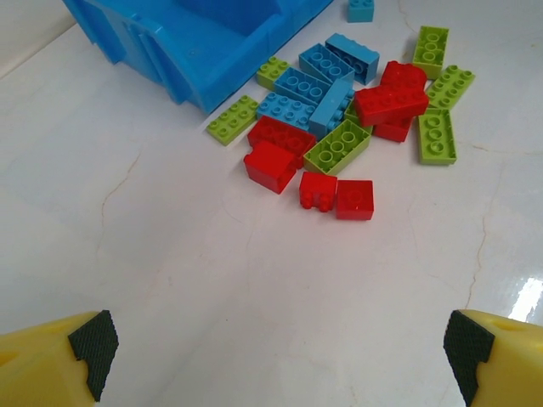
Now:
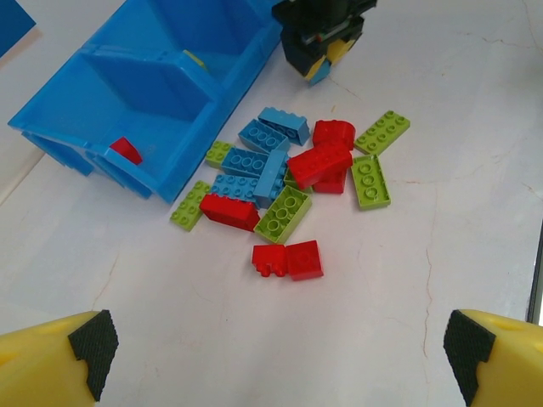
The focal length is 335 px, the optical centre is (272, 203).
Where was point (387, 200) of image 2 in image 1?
[452, 158]
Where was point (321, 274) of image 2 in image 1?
[368, 218]
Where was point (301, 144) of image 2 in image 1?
[365, 82]
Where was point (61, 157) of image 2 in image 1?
[93, 33]
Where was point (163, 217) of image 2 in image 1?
[197, 126]
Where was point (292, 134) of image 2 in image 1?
[359, 69]
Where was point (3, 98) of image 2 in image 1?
out of view
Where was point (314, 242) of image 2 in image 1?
[370, 182]
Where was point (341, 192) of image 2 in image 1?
[401, 141]
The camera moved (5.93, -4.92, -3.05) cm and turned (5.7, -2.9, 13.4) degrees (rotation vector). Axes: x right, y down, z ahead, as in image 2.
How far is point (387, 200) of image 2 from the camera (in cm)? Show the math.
Match in image 1: (452, 158)
Lens distortion: small
Without the rotation = (452, 158) rotated by (-5.7, 2.9, -13.4) degrees = (460, 148)
Parallax in x = 460 - 387 = 73 px
Pixels from centre = 460 - 272 = 188 px
Depth = (focal length × move right - pixels from centre × move ahead) / parallax = (335 × 5.93 - 188 × (-3.05)) / 73 = (1986.55 - (-573.4)) / 73 = 2559.95 / 73 = 35.1 cm
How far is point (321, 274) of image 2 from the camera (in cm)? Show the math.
Match in image 1: (368, 218)
Lens distortion: small
Without the rotation = (368, 218) rotated by (-5.7, 2.9, -13.4) degrees = (392, 227)
Parallax in x = 392 - 321 = 71 px
Pixels from centre = 392 - 272 = 120 px
Depth = (focal length × move right - pixels from centre × move ahead) / parallax = (335 × 5.93 - 120 × (-3.05)) / 71 = (1986.55 - (-366)) / 71 = 2352.55 / 71 = 33.1 cm
